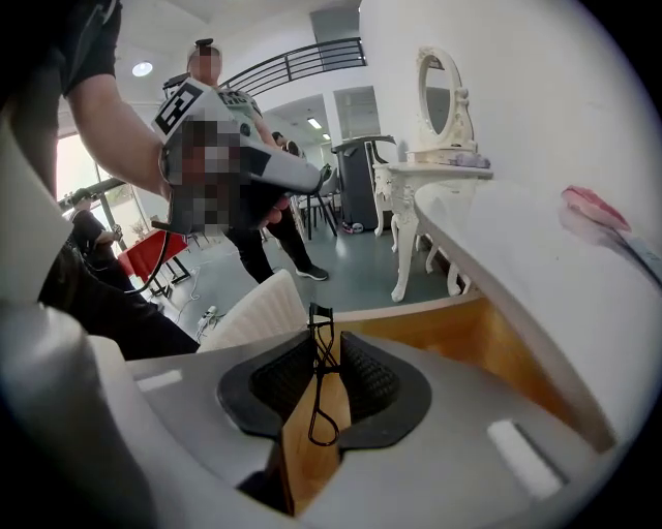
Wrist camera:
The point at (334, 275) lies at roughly 1.30 meters from the camera.
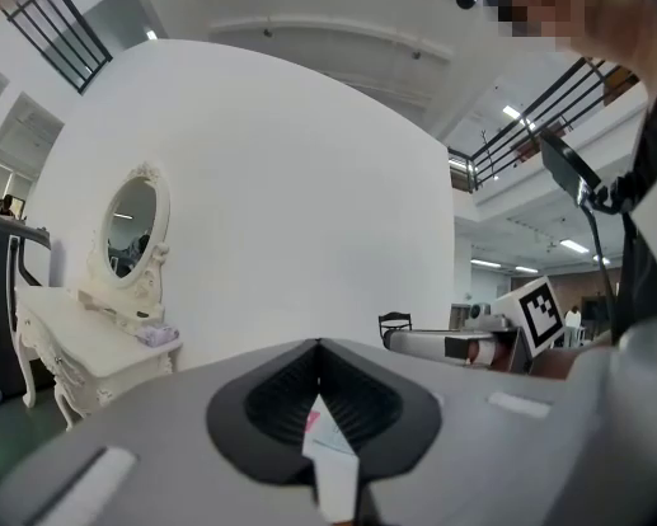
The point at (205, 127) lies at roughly 0.82 meters from the camera.
